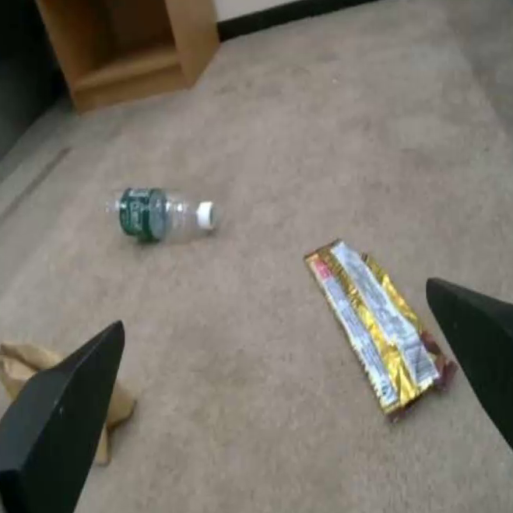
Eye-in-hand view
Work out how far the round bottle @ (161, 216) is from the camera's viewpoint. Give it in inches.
Estimated at 22.7 inches.
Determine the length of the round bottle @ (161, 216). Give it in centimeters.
Probably 15.1 centimeters.
